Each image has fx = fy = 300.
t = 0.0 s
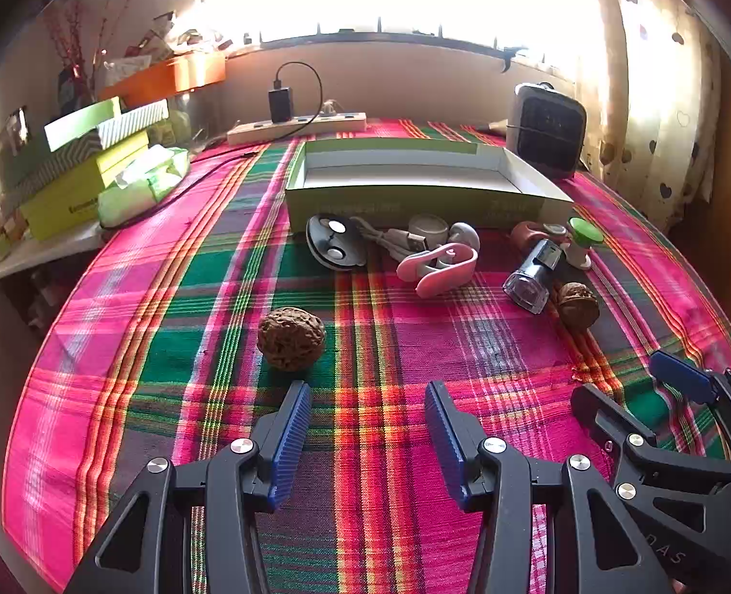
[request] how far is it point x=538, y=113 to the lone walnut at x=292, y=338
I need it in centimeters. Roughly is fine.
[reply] 42 centimetres
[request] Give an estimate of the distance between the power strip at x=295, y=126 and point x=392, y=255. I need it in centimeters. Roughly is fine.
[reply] 40 centimetres
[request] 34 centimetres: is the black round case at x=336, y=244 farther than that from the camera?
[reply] no
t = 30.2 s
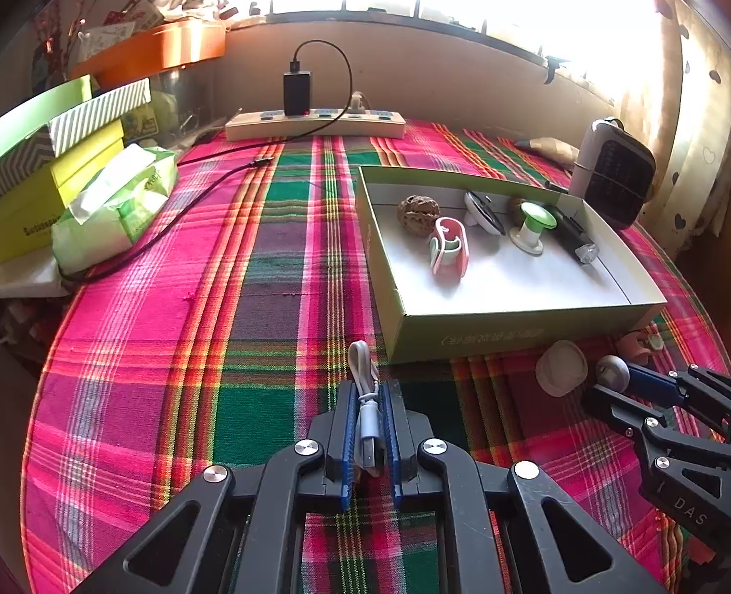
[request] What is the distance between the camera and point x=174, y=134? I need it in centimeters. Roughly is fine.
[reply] 36 centimetres
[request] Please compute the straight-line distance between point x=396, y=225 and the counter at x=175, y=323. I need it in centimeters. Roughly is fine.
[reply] 16 centimetres
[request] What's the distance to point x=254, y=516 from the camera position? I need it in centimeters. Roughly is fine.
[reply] 5 centimetres
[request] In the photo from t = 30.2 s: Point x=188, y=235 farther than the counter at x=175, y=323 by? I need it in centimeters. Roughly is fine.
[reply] 5 centimetres
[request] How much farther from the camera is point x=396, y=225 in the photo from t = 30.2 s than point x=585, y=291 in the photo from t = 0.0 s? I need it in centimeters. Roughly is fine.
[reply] 7 centimetres
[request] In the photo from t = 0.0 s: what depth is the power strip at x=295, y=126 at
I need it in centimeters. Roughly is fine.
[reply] 45 centimetres
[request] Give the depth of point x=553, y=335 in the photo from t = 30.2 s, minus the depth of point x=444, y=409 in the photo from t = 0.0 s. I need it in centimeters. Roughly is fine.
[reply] 5 centimetres
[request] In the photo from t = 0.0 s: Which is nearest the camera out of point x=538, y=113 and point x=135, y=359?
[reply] point x=135, y=359
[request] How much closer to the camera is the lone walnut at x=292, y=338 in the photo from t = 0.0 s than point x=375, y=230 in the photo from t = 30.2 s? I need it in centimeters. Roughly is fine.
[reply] 3 centimetres
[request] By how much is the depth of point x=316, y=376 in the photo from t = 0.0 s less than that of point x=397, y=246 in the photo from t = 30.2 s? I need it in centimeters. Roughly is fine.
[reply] 7 centimetres
